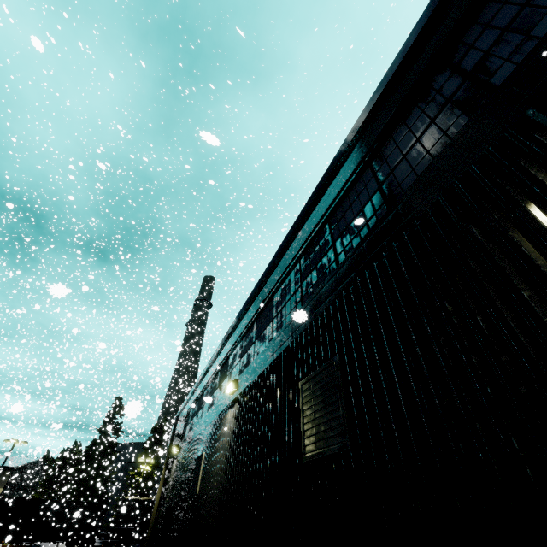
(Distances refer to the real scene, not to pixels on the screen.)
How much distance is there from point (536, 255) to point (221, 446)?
7.53 meters

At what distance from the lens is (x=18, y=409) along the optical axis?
197 inches

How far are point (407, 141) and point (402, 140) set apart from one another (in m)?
0.11

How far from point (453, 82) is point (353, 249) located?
87.4 inches

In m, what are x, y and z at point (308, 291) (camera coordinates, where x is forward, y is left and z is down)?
(5.23, -0.66, 0.33)

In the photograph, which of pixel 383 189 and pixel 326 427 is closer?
pixel 326 427

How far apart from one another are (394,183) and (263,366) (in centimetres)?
428

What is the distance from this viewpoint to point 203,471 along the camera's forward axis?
7.90 meters

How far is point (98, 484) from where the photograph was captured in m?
11.4

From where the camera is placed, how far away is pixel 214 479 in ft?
22.2

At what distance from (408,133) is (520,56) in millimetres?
1290

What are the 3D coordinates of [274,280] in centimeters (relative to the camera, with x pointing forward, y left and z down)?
(690, -3, 18)

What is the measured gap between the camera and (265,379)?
5.53m

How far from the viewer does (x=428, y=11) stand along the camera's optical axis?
3.59 m

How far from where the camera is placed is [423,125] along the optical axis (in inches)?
136

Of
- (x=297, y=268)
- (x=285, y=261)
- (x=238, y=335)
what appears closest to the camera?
(x=297, y=268)

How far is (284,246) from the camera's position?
659 centimetres

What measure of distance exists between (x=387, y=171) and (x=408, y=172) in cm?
49

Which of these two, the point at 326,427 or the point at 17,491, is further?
the point at 17,491

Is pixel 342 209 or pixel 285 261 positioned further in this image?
pixel 285 261

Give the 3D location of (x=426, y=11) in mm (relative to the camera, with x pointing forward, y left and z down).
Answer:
(3627, -2023, -3474)

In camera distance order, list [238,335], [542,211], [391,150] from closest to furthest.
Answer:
1. [542,211]
2. [391,150]
3. [238,335]

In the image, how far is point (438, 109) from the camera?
10.8 ft
